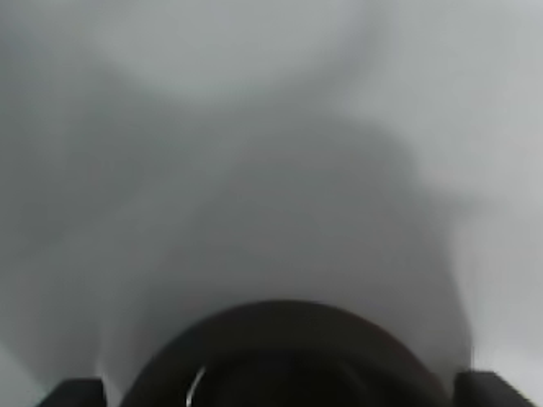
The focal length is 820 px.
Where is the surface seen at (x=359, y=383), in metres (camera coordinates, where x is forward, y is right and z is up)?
(0.122, 0.013, -0.027)

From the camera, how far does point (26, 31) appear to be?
117 millimetres

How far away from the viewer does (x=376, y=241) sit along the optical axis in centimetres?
12.5

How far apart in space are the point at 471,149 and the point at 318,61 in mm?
26

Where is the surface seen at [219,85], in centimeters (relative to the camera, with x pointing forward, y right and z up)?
(11.9, -0.7, 1.7)

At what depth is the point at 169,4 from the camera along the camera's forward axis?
0.12 metres

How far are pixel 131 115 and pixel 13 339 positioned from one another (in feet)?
0.14

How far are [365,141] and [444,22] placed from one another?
0.065ft

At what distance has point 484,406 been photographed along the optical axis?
0.344 ft

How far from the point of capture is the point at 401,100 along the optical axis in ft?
0.39

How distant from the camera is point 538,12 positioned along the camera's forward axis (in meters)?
0.12

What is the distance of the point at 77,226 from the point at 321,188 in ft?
0.12

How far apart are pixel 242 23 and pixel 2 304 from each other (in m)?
0.06

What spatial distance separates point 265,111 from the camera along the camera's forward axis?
0.393 ft

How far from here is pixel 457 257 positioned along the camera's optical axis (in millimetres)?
126

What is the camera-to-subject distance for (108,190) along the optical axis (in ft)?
0.41

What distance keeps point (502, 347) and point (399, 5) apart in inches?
2.19

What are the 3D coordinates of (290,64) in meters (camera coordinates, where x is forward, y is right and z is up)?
(0.118, 0.003, 0.020)
